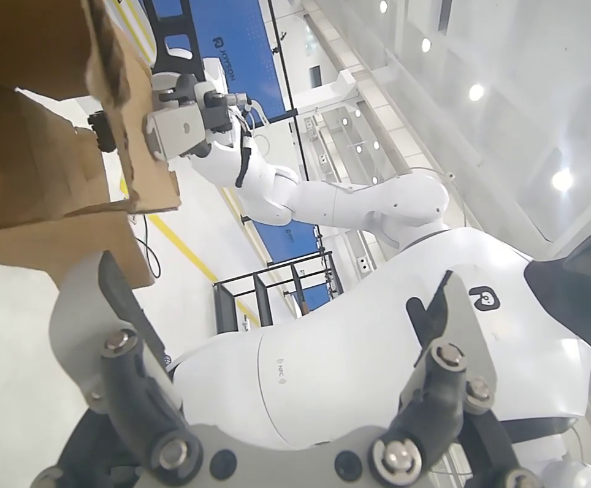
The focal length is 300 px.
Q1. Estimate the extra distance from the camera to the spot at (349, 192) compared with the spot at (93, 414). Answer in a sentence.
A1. My estimate is 0.48 metres.

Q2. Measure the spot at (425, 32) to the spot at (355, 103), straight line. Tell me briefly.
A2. Roughly 1.80 metres.

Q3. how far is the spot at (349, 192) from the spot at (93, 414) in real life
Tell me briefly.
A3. Close to 0.53 metres.

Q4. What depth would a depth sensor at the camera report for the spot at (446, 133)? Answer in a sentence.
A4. The spot at (446, 133) sits about 4.86 metres away.

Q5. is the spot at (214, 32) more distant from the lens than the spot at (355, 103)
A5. No

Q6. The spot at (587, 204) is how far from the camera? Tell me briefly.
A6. Around 3.31 metres.

